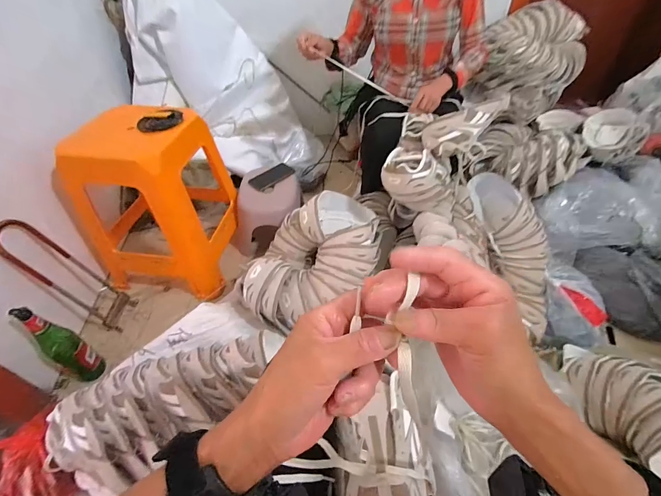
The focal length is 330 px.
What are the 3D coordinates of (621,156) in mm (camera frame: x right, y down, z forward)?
(1073, -336, 1222)

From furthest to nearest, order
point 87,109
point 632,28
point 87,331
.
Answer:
point 632,28
point 87,109
point 87,331

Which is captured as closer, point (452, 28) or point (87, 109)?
point (452, 28)

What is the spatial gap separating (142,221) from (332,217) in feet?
2.192

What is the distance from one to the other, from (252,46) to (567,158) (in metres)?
1.261

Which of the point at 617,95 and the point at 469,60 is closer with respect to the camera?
the point at 469,60

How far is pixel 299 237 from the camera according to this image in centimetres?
97.0

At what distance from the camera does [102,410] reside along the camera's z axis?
0.597 m

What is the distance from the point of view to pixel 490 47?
1.237 m

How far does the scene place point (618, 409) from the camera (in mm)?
630

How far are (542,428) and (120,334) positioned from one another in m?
1.050

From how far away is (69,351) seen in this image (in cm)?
75.6

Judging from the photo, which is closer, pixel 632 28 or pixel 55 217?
pixel 55 217

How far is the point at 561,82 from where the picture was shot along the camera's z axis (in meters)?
1.314

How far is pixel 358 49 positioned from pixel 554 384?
1.127 metres

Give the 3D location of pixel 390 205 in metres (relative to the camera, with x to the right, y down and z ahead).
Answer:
(0.198, -0.140, 1.095)

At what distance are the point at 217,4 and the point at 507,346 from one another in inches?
61.83

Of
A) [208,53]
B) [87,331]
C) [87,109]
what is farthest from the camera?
[208,53]

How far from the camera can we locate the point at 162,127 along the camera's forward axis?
86.8 cm

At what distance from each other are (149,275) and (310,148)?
2.797ft

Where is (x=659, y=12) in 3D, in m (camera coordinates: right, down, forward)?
(1.390, -0.993, 1.404)

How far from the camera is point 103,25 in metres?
1.209

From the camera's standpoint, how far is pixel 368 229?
35.18 inches
